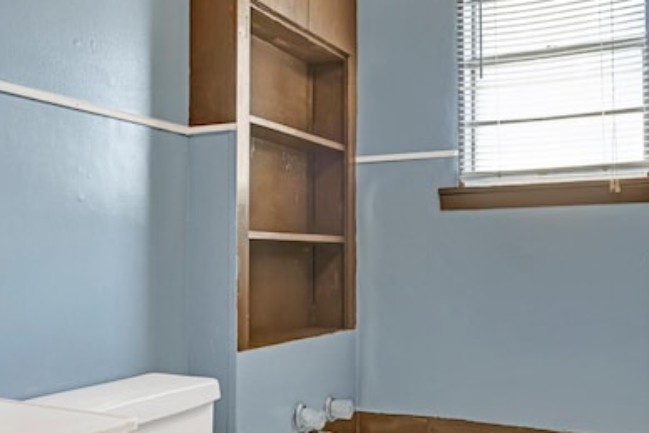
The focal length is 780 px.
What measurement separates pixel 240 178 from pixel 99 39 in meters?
0.50

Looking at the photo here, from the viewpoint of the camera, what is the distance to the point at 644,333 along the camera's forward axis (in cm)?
235

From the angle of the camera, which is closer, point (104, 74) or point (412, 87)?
point (104, 74)

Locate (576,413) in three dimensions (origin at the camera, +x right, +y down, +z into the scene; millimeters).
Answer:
(759, 597, 2431)

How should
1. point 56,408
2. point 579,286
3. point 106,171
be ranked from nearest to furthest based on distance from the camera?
point 56,408
point 106,171
point 579,286

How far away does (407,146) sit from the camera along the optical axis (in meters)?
2.68

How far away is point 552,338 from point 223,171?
1.16m

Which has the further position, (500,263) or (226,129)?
(500,263)

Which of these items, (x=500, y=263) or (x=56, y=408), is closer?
(x=56, y=408)

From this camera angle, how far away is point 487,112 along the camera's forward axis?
259 centimetres

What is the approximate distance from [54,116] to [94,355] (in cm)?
56

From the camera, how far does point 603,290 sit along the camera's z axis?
7.90 feet

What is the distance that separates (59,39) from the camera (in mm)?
1731

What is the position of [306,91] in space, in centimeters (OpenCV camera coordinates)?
(-6, -45, 279)

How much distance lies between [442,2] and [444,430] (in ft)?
4.67

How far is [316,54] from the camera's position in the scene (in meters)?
2.67

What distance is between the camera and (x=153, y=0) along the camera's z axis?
6.72 feet

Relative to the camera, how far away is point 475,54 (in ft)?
8.60

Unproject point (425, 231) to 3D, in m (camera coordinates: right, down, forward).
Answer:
(0.34, 0.05, 2.64)

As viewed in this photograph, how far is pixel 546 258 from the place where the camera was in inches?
97.6

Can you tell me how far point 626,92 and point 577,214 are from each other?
393 mm

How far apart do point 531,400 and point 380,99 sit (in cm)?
110

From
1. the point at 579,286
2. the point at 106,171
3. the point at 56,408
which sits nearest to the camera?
the point at 56,408
